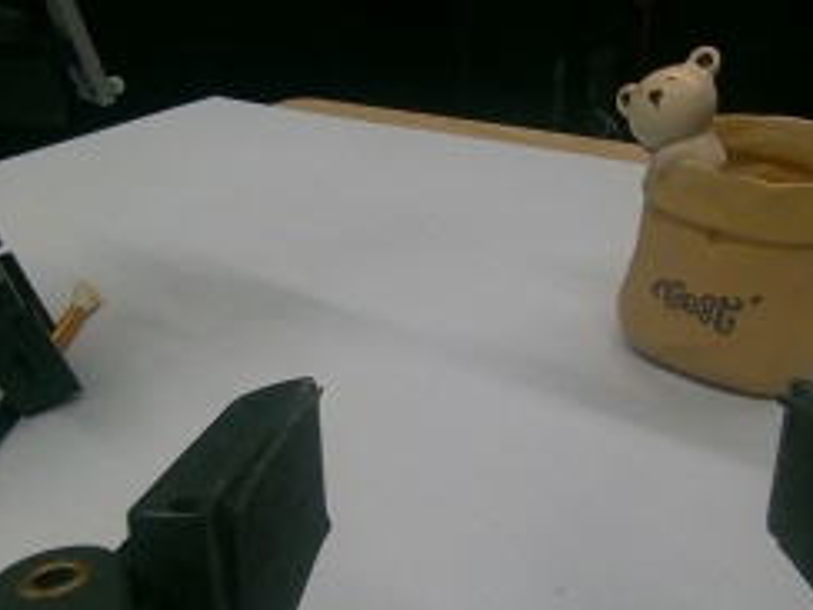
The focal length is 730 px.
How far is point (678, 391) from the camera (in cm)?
26.0
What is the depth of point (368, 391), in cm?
27.0
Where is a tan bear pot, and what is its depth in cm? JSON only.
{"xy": [738, 295], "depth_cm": 23.2}
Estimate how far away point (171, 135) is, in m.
0.56
